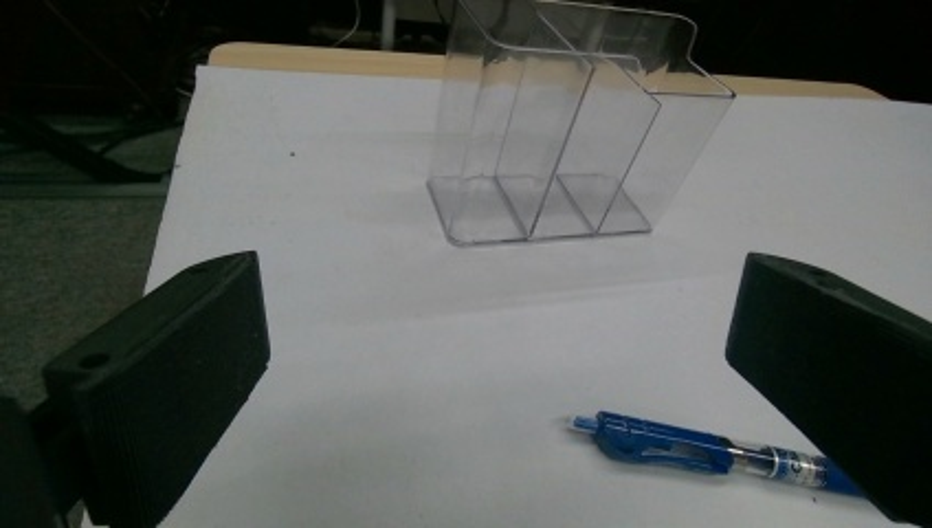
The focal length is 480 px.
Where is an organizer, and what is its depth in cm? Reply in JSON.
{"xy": [581, 113], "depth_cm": 20.8}
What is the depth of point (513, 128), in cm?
20.7
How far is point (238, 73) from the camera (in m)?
0.327
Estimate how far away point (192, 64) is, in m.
1.546
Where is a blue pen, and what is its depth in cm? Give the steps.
Location: (636, 441)
Endpoints: (713, 474), (720, 437)
Apparent size = √((720 - 713)² + (474 - 437)²) = 38 px
Real size ≈ 1.4 cm
Distance = focal length × real size / apparent size = 480 × 1.4 / 38 = 17.7 cm
